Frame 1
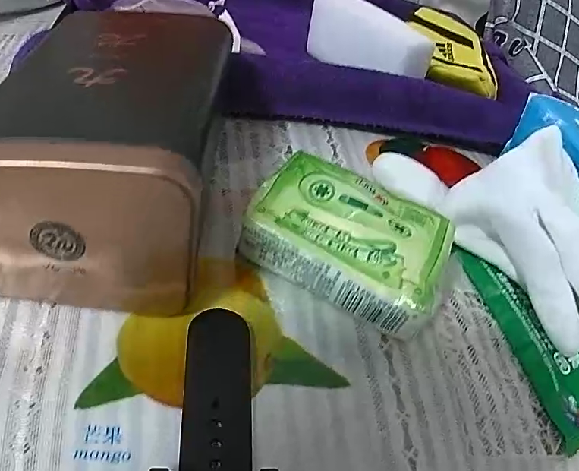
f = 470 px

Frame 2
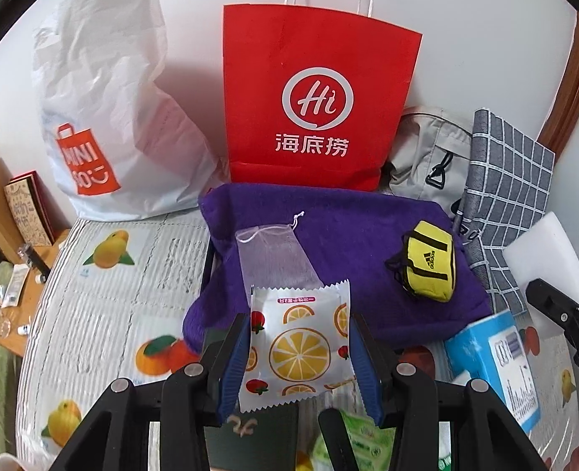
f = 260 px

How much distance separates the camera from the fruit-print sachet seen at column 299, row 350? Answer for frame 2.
11.0 cm.
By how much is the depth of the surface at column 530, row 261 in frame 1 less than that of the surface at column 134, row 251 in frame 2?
11.4 cm.
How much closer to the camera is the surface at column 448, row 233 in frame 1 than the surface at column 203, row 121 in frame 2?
21.3 cm.
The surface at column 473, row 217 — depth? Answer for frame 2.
30.2 cm.
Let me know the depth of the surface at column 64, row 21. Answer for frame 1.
17.6 cm.
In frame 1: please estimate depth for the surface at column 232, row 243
18.4 cm.
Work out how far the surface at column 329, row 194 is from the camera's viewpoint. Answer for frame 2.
35.3 cm.
